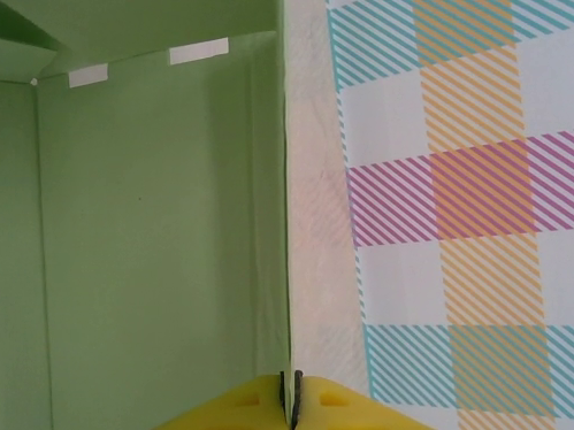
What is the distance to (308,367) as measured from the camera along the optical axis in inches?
14.06

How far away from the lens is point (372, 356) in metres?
0.497

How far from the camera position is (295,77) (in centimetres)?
38.9

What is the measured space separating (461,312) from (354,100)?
24.7cm

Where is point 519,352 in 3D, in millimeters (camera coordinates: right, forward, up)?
(223, 426, -132)

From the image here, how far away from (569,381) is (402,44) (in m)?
0.362

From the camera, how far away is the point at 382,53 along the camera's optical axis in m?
0.476

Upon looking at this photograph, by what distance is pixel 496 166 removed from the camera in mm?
429

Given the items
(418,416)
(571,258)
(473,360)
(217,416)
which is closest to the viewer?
(217,416)

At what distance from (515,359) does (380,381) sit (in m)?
0.142

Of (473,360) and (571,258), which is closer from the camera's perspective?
(571,258)

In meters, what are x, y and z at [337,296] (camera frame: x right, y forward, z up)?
(0.047, 0.417, -0.076)

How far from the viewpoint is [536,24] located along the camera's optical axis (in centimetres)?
40.8

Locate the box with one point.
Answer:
[153, 244]

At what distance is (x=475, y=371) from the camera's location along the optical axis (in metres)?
0.445

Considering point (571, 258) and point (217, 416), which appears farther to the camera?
point (571, 258)

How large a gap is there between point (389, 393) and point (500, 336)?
13.6 centimetres

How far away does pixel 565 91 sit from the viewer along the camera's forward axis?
1.311ft
